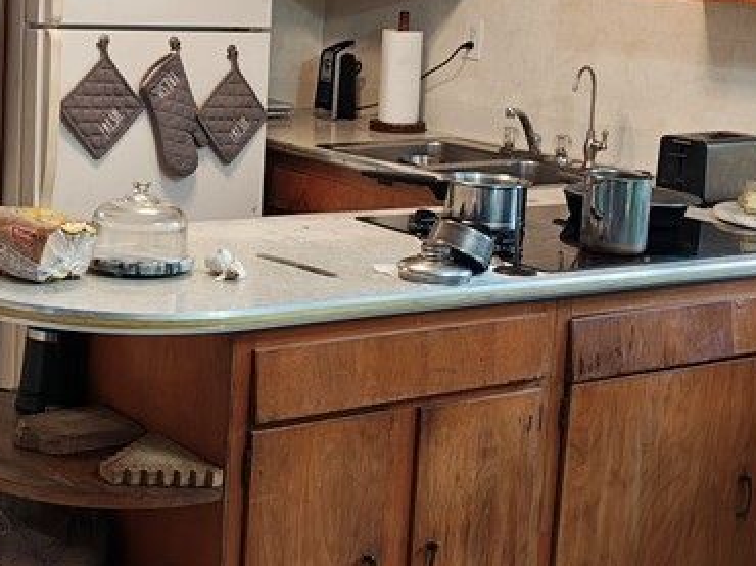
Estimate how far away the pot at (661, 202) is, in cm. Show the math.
Edges: (565, 200), (695, 205)
True size ≈ 27.7 cm
Apparent size = √((695 − 565)² + (205 − 200)²) = 130 px
Focal length ≈ 1510 px
Distance from the camera = focal length × true size / apparent size = 1510 × 27.7 / 130 = 321.7 cm
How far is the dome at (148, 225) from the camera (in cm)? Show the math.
Edges: (92, 227), (189, 227)
True size ≈ 16.1 cm
Apparent size = 189 − 92 = 97 px
Distance from the camera = focal length × true size / apparent size = 1510 × 16.1 / 97 = 250.6 cm
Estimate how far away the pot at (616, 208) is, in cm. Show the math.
Edges: (616, 168), (616, 258)
True size ≈ 17.1 cm
Apparent size = 258 − 168 = 90 px
Distance from the camera = focal length × true size / apparent size = 1510 × 17.1 / 90 = 286.9 cm
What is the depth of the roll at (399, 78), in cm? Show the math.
Edges: (401, 29), (399, 128)
True size ≈ 31.2 cm
Apparent size = √((401 − 399)² + (128 − 29)²) = 99 px
Distance from the camera = focal length × true size / apparent size = 1510 × 31.2 / 99 = 475.9 cm
